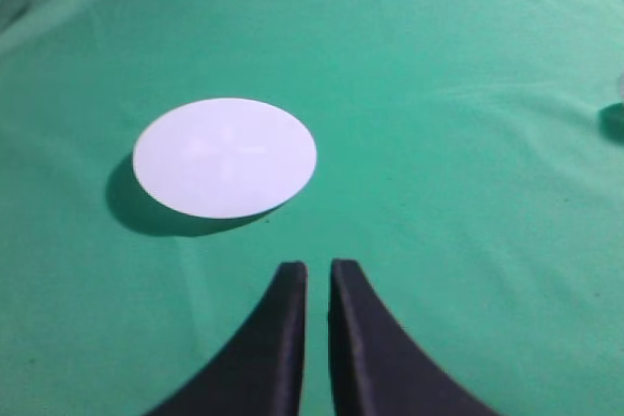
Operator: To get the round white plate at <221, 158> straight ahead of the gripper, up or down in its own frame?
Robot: Down
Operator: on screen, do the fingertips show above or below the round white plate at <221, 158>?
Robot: Below
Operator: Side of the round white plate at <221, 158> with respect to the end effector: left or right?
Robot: Left
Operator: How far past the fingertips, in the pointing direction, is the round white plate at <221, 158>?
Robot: 22.4 centimetres
